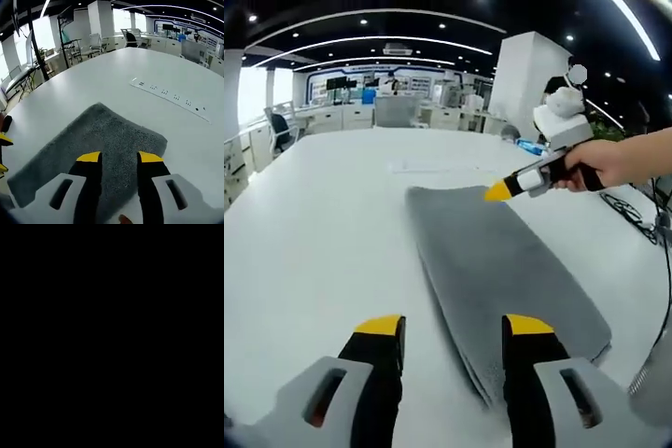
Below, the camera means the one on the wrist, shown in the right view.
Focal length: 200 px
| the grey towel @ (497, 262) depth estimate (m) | 0.258 |
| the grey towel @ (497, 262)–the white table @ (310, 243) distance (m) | 0.268 |
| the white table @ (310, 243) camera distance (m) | 0.236 |
